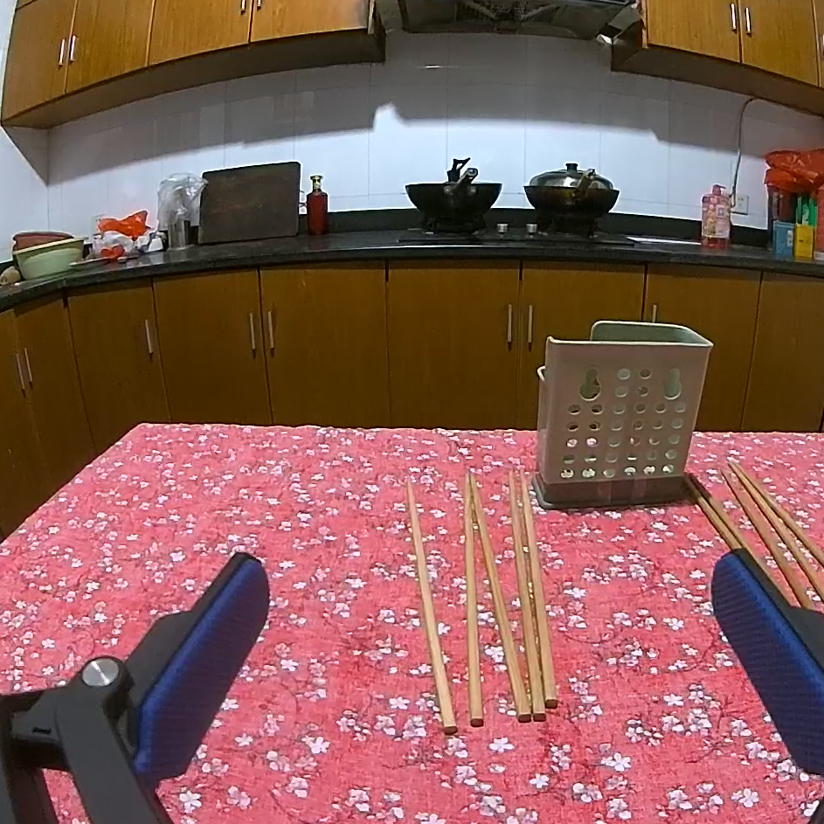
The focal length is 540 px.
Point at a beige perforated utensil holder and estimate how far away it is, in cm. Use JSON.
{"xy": [621, 416], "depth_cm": 41.8}
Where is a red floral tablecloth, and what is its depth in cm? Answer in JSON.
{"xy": [338, 801], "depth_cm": 18.8}
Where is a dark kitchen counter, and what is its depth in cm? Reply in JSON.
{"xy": [363, 245], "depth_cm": 150.5}
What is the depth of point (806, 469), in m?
0.510
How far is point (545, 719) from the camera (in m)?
0.242
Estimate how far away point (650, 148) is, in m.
1.926
